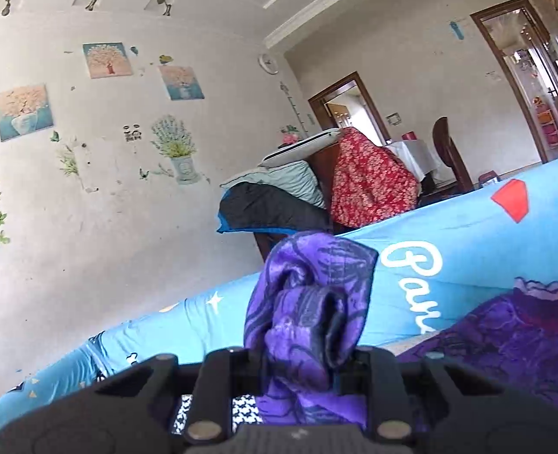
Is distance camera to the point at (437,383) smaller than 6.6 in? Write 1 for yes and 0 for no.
1

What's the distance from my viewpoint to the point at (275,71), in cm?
Around 299.1 cm.

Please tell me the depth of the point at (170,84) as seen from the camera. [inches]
Roughly 76.2 in.

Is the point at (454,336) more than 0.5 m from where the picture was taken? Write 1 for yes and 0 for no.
0

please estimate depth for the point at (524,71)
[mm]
Its depth is about 2917 mm.

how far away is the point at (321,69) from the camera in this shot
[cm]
It's 394.5 cm away.

